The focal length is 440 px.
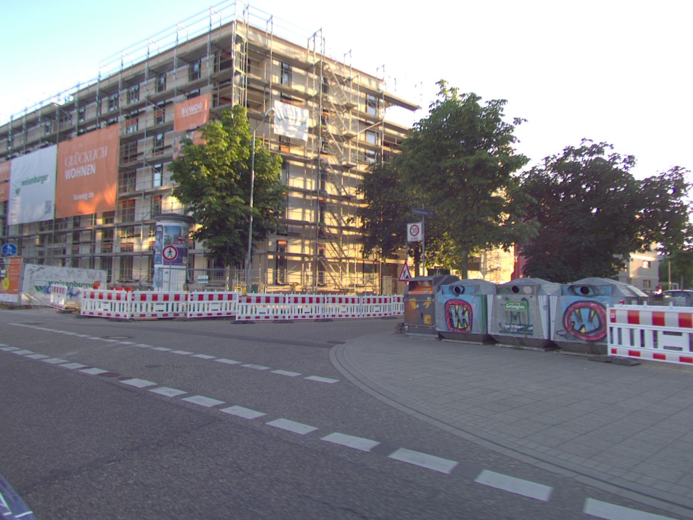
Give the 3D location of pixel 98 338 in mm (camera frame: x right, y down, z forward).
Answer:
(-6369, 1947, 11019)

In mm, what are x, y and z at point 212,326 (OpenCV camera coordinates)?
(-4780, 2292, 15465)

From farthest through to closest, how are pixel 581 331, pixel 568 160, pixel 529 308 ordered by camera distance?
pixel 568 160 → pixel 529 308 → pixel 581 331

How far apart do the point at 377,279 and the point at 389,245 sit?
21.9ft

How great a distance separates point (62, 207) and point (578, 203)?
35921 millimetres

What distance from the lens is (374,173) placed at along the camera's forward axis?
91.4 feet

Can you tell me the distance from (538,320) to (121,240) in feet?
98.2

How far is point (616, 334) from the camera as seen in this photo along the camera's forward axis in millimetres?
8690

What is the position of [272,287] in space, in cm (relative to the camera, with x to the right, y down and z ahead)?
(-459, 164, 2692)

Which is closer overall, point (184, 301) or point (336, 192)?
point (184, 301)

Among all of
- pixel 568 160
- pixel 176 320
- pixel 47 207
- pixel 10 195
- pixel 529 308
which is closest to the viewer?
pixel 529 308

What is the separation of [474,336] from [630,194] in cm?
1012

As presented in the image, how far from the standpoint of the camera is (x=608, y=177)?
17683 millimetres

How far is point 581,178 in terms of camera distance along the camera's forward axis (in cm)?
1933

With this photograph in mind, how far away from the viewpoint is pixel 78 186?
32857 millimetres

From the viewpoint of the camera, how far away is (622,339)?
857 centimetres

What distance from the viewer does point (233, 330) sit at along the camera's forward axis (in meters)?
13.8

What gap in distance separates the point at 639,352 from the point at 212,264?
2157 centimetres

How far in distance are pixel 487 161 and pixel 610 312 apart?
522 centimetres

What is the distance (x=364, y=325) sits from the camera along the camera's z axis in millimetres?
17829

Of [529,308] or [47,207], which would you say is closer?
[529,308]

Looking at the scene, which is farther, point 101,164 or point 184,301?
point 101,164

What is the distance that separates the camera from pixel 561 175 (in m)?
20.5
